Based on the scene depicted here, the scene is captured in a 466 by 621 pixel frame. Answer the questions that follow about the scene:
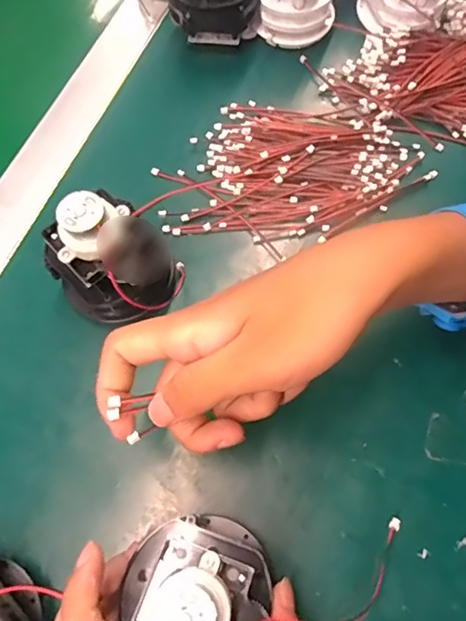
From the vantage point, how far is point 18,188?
36.6 centimetres

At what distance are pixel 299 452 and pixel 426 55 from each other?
1.051 feet

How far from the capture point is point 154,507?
0.938 ft

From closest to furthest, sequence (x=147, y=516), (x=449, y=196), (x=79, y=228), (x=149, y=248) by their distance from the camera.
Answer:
(x=79, y=228) < (x=147, y=516) < (x=149, y=248) < (x=449, y=196)

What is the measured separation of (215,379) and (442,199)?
246 millimetres

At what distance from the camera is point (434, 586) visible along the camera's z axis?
0.263 metres

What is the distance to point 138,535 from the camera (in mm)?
280

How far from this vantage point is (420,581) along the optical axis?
26.5 centimetres

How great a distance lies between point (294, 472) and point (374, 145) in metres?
0.244

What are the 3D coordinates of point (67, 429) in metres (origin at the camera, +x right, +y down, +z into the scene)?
(-0.098, 0.071, 0.307)

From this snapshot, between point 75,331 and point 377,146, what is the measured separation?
0.255m

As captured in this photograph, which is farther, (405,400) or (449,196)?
(449,196)

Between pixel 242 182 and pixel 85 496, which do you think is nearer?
pixel 85 496

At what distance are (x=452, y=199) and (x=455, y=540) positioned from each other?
9.08 inches

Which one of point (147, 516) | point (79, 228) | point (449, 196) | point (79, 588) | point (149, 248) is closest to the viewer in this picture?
point (79, 588)

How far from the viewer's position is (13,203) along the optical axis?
0.361 metres

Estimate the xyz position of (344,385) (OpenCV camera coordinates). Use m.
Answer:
(0.070, 0.047, 0.304)

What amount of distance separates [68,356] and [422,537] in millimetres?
240

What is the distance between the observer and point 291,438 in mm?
293

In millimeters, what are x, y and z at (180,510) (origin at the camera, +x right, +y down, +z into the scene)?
(-29, 112, 285)

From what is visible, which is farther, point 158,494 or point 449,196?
point 449,196

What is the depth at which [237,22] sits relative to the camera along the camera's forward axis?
0.388 metres

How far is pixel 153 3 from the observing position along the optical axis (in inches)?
17.26
